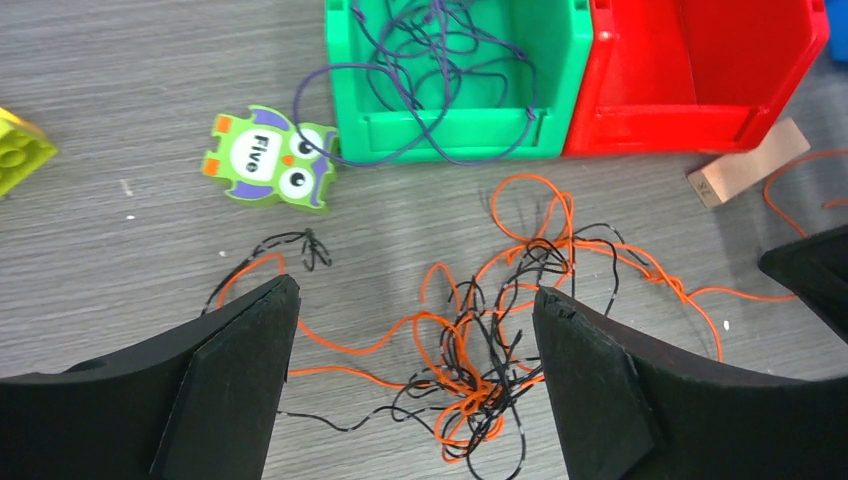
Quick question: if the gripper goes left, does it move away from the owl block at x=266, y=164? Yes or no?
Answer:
no
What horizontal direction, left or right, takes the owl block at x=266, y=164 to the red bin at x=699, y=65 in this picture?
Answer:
right
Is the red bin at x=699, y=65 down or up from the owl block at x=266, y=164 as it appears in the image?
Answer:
up
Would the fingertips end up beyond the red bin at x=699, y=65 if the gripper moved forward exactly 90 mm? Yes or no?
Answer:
no
